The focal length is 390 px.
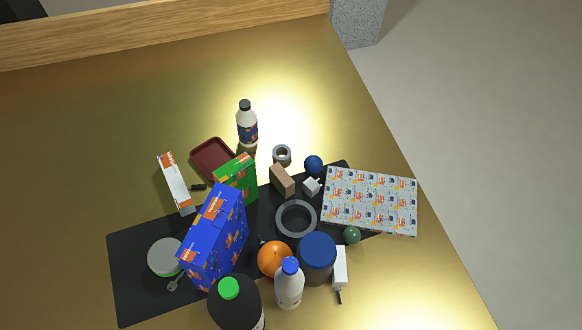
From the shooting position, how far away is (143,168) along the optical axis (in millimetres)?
1035

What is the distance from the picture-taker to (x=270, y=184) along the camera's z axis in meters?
1.018

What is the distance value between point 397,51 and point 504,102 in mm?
657

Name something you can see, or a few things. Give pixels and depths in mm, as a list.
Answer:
- book [370,201]: 983 mm
- tray [211,156]: 1056 mm
- bottle [235,303]: 590 mm
- ball [313,164]: 997 mm

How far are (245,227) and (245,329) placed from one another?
0.884ft

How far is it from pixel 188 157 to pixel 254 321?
0.536 metres

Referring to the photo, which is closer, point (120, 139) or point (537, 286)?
point (120, 139)

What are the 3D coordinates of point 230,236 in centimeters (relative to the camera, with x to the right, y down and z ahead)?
(-12.3, 14.5, 79.0)

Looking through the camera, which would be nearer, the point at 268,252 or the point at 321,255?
the point at 321,255

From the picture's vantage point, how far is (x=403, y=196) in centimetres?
99.3

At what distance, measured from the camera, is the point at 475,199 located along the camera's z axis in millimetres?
1797

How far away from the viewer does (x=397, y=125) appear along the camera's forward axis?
201.4 cm

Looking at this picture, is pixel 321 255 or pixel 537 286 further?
pixel 537 286

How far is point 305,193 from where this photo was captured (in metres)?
1.005

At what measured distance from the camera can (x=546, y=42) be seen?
2.379m

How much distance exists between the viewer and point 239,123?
3.258 ft

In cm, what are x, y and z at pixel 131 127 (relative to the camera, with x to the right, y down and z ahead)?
(-45.6, -10.7, 110.5)

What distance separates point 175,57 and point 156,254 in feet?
2.211
